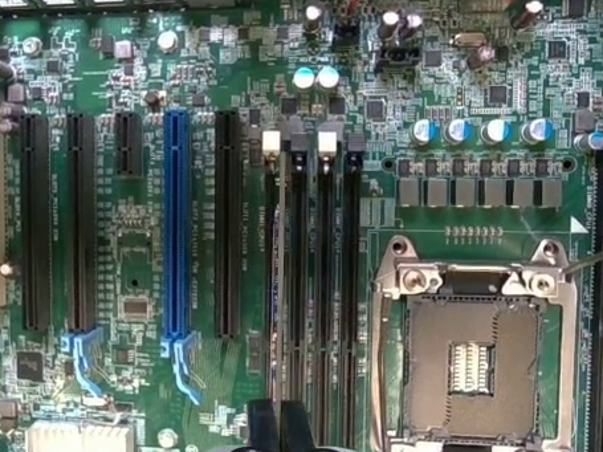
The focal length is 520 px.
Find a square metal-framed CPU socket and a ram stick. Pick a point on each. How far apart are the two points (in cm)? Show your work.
Square metal-framed CPU socket: at (472, 366), depth ≈ 20.4 cm
Ram stick: at (272, 265), depth ≈ 21.1 cm
Difference across the image ≈ 8.8 cm
Depth difference = 21.1 − 20.4 = 0.7 cm
Distance = √(difference across the image² + depth difference²) = √(8.8² + 0.7²) = 8.8 cm
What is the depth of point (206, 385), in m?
0.218
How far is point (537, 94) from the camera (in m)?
0.198
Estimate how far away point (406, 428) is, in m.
0.207
